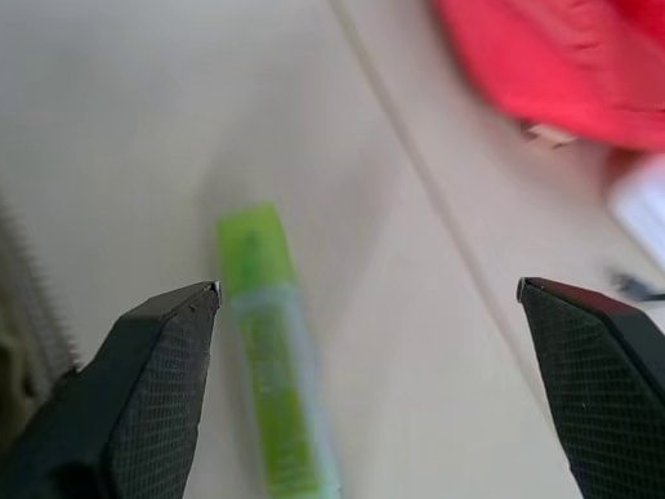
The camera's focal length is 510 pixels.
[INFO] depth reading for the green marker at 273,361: 17.8 cm.
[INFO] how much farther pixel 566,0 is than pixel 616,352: 30.6 cm.
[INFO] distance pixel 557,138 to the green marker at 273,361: 22.3 cm.
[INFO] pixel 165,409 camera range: 7.2 cm.
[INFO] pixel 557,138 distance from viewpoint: 29.9 cm.
